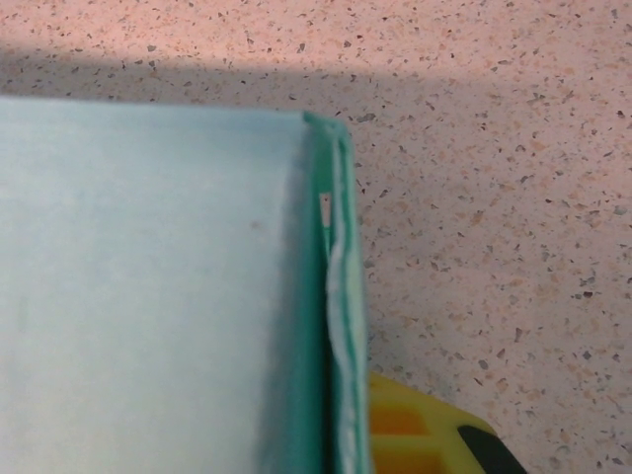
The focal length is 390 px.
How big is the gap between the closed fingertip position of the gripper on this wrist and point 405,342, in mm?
49

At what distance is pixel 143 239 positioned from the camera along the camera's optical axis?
104 mm

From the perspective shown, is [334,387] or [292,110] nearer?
[334,387]

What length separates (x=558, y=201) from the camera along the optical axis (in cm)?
14.0

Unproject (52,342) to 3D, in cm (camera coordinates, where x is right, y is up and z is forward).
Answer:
(-5.9, -2.3, 8.5)

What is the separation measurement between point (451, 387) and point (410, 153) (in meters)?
0.09

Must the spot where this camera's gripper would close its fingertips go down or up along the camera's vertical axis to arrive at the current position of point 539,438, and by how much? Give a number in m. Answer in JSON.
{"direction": "down", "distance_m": 0.028}

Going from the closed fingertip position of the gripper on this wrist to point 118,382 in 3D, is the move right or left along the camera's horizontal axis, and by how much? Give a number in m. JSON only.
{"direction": "left", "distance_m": 0.042}

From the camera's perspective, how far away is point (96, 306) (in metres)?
0.09

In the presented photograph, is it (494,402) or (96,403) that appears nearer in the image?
(96,403)

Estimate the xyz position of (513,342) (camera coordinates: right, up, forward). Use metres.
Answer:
(0.066, -0.034, 0.129)

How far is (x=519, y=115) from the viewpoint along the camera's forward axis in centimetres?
15.1

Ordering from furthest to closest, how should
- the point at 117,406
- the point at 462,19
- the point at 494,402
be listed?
1. the point at 462,19
2. the point at 494,402
3. the point at 117,406

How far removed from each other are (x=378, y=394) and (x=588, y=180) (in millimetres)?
122

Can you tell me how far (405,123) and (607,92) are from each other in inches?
3.12

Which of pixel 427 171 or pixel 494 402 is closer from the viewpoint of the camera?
pixel 494 402

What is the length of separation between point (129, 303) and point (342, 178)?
0.09 m

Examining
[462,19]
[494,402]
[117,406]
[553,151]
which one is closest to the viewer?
[117,406]

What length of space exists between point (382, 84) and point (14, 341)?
15.1 centimetres

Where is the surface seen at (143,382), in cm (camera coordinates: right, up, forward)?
(-3.5, -2.9, 7.8)

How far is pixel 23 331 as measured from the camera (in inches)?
3.47

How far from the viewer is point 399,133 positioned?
0.15 meters

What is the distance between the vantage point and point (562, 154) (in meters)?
0.14

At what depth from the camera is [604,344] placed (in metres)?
0.12

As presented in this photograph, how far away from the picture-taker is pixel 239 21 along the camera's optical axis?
0.18 meters

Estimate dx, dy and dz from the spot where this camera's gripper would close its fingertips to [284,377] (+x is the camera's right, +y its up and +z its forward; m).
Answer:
(-0.008, 0.007, -0.015)

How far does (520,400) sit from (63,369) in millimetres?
129
